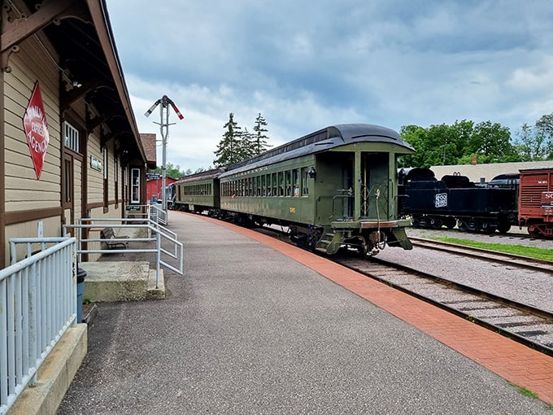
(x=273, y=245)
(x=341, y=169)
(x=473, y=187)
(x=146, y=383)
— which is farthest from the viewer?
(x=473, y=187)

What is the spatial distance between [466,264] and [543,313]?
197 inches

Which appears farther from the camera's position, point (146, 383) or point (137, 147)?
point (137, 147)

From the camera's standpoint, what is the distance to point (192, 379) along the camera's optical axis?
3771 mm

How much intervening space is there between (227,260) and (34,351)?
7.43 m

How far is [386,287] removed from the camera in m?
7.51

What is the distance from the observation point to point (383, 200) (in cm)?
1109

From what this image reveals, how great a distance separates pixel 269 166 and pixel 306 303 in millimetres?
9118

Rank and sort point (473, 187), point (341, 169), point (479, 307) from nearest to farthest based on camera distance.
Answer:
point (479, 307) < point (341, 169) < point (473, 187)

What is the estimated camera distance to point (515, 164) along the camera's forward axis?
42531 mm

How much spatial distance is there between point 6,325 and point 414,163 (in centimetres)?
8046

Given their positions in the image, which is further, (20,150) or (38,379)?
(20,150)

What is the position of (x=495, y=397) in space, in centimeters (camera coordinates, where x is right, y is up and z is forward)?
(178, -154, 353)

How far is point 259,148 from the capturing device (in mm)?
73938

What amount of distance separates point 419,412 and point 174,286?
492 cm

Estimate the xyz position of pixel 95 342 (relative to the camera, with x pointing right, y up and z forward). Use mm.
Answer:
(-1918, -1427, 4609)

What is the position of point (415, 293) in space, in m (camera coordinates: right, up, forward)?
(2.31, -1.43, 7.25)

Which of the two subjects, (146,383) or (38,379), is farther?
(146,383)

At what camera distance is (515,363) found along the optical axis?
4.32 m

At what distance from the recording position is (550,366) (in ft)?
14.0

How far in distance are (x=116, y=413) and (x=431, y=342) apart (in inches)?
130

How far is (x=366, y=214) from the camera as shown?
11.0 m

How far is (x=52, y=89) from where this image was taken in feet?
20.0
